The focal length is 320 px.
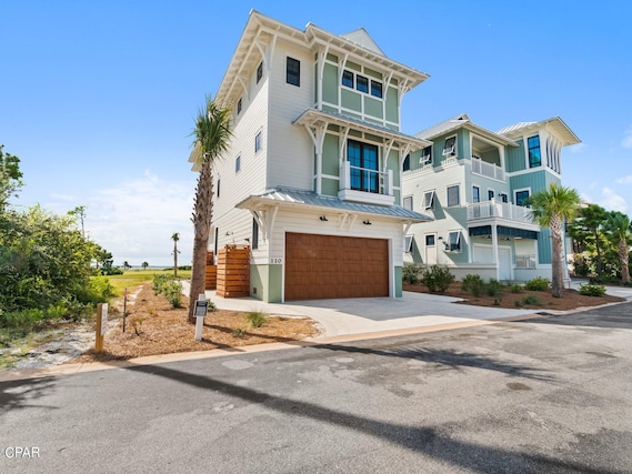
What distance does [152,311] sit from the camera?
924cm

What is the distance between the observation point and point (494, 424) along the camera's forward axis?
10.4ft

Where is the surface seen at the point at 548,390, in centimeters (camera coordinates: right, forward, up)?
(296, 406, -195)

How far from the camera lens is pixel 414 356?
5.53m

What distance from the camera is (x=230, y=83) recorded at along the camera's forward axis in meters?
17.0

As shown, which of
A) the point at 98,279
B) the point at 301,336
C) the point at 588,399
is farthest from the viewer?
the point at 98,279

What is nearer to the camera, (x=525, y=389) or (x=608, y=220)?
(x=525, y=389)

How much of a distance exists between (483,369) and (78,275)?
10243 mm

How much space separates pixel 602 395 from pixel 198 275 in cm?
757

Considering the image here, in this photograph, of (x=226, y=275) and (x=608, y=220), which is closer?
(x=226, y=275)

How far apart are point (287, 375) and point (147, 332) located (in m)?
3.91

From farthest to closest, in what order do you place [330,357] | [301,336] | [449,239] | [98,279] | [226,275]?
[449,239]
[226,275]
[98,279]
[301,336]
[330,357]

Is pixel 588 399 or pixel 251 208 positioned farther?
pixel 251 208

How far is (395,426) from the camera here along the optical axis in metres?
3.08

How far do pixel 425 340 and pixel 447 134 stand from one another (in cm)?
1999

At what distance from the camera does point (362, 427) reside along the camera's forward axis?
3058 mm

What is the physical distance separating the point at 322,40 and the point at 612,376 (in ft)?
45.5

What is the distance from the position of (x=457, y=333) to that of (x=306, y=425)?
18.4ft

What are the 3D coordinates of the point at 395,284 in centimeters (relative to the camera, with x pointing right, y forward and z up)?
(360, 1431, -215)

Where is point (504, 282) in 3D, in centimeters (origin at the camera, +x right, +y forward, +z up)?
(1280, 2157, -308)

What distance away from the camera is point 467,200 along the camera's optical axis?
21.5 meters

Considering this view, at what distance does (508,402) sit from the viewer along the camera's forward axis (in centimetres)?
368

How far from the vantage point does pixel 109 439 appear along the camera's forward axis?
2.83 metres
